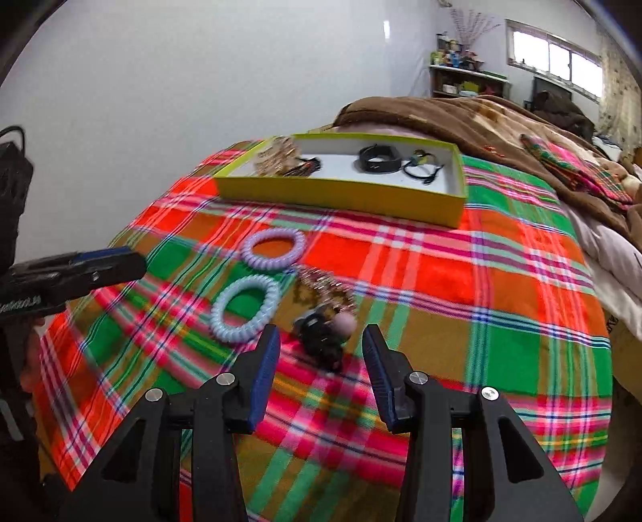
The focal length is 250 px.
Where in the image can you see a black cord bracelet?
[423, 166]

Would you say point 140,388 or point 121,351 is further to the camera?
point 121,351

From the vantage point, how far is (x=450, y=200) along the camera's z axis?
179mm

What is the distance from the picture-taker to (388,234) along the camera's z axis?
0.662ft

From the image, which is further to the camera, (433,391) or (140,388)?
(140,388)

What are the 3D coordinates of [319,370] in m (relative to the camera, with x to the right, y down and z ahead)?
(0.000, 0.057, 0.131)

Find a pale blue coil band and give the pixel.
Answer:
(244, 309)

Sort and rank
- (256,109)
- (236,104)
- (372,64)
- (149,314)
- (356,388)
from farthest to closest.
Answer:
(372,64), (256,109), (236,104), (149,314), (356,388)

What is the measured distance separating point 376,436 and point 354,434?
0.012 metres

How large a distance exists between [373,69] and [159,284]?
66.93 inches

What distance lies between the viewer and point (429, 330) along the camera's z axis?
137 millimetres

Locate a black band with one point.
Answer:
(380, 159)

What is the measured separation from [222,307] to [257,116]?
3.459 feet

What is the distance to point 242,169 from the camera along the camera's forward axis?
0.314m

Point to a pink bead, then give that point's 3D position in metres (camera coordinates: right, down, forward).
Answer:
(344, 324), at (0.015, 0.031, 0.137)

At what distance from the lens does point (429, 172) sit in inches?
10.58

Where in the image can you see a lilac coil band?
[274, 248]

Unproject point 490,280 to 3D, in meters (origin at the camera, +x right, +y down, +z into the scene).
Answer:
(0.127, 0.008, 0.151)

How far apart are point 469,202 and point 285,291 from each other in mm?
206

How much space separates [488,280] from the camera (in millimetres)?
151

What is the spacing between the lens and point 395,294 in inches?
6.26

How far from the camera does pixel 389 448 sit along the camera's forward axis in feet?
0.312

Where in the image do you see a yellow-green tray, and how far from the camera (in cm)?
(340, 196), 22.3 cm
